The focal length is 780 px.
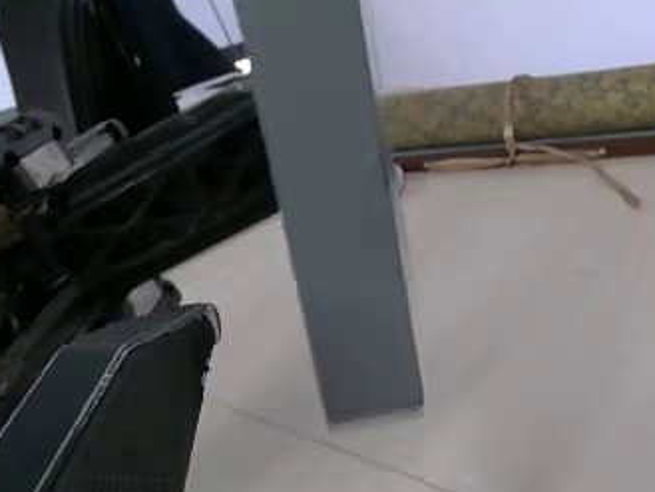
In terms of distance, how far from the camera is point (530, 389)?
35.2cm

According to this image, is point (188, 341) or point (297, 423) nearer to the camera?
point (188, 341)

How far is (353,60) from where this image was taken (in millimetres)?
113

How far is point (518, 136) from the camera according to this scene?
1.847 feet

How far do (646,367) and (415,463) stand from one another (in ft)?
0.368

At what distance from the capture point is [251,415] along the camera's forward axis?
436 millimetres

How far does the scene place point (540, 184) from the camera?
531 mm

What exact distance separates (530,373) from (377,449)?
8.1 centimetres

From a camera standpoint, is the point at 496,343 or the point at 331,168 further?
the point at 496,343

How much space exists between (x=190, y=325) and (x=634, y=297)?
1.072 ft

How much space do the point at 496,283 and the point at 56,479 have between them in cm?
39.6

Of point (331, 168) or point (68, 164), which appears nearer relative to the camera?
point (331, 168)

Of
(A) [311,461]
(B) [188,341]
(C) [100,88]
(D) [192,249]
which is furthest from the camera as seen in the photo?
(C) [100,88]

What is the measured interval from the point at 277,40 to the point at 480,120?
1.613 ft

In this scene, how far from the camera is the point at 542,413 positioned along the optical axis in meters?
0.336

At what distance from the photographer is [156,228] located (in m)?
0.168

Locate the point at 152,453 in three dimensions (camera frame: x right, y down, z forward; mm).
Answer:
(-18, 21, 82)

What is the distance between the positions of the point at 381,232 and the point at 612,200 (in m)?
0.386

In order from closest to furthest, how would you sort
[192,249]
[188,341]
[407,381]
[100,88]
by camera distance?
[188,341], [407,381], [192,249], [100,88]

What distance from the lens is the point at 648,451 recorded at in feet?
0.954

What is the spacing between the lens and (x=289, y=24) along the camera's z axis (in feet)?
0.369

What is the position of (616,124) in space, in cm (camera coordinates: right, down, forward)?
(19.6, -8.2, 51.6)

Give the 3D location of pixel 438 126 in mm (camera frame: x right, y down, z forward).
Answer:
(88, -92, 612)
